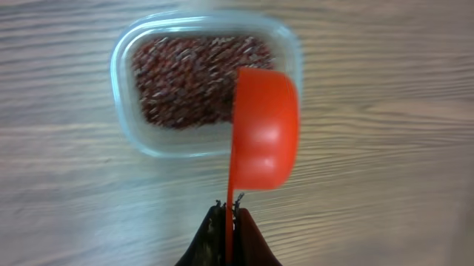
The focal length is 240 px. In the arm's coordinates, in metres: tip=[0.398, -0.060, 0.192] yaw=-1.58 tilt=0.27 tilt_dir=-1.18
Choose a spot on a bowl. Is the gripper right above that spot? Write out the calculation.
Bowl: pixel (203, 140)
Where the gripper would land: (195, 116)
Error right in the picture ≈ 0.007 m
Error up in the picture ≈ -0.027 m
Picture right, in the arm's axes = (cos(yaw), sin(yaw)) = (cos(-1.58), sin(-1.58)) = (-0.009, -1.000)
Picture up, in the arm's axes = (-sin(yaw), cos(yaw)) = (1.000, -0.009)
Move = error right × picture right + error up × picture up = 0.007 × (-0.009, -1.000) + (-0.027) × (1.000, -0.009) = (-0.027, -0.007) m
New position = tip + move = (0.398, -0.060) + (-0.027, -0.007) = (0.371, -0.067) m
Distance to move = √((-0.027)² + (-0.007)²) = 0.028 m
Lined up (within 0.02 m)? 0.028 ≥ 0.02, so no
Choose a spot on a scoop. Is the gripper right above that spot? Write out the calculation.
Scoop: pixel (265, 129)
Where the gripper would land: (195, 116)
Error right in the picture ≈ 0.015 m
Error up in the picture ≈ 0.034 m (measured parallel to the ground, though from here the point appears below the landing spot)
Picture right, in the arm's axes = (cos(yaw), sin(yaw)) = (cos(-1.58), sin(-1.58)) = (-0.009, -1.000)
Picture up, in the arm's axes = (-sin(yaw), cos(yaw)) = (1.000, -0.009)
Move = error right × picture right + error up × picture up = 0.015 × (-0.009, -1.000) + 0.034 × (1.000, -0.009) = (0.034, -0.015) m
New position = tip + move = (0.398, -0.060) + (0.034, -0.015) = (0.432, -0.075) m
Distance to move = √(0.034² + (-0.015)²) = 0.037 m
Lined up (within 0.02 m)? 0.037 ≥ 0.02, so no
